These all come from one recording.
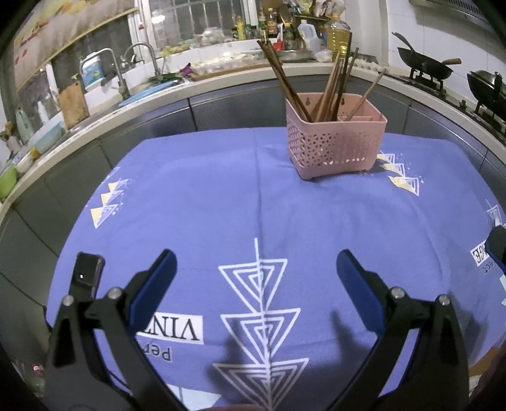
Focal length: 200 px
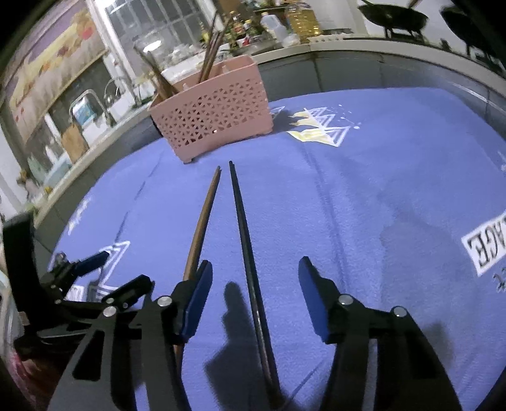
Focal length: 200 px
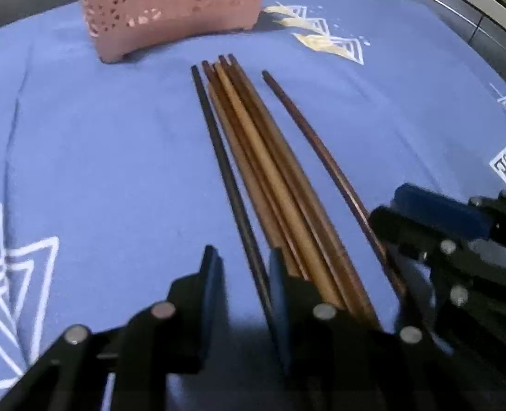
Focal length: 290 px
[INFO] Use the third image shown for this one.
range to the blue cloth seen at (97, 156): 145 millimetres
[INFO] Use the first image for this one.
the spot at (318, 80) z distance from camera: 741 millimetres
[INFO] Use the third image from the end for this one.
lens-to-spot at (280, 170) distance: 342 millimetres
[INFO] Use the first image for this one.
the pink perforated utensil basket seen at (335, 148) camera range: 281 millimetres
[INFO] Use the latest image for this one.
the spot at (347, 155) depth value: 175 millimetres
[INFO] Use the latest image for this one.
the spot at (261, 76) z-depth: 199 millimetres
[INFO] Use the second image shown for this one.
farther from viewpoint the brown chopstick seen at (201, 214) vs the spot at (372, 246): The brown chopstick seen at (201, 214)
